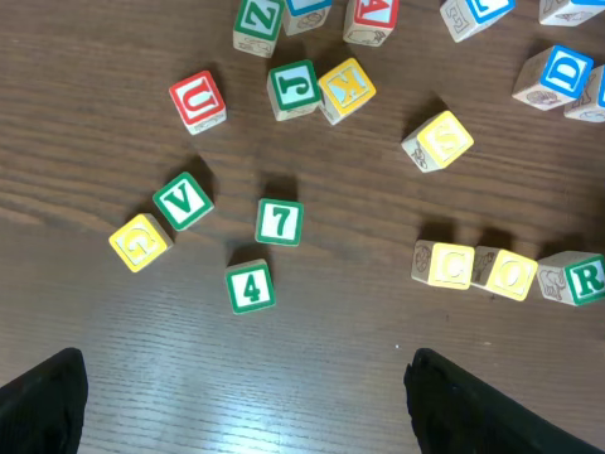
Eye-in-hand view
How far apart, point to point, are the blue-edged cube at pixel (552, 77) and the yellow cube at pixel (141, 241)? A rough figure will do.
About 31cm
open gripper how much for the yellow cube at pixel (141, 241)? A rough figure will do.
About 3cm
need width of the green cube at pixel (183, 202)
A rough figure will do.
About 3cm
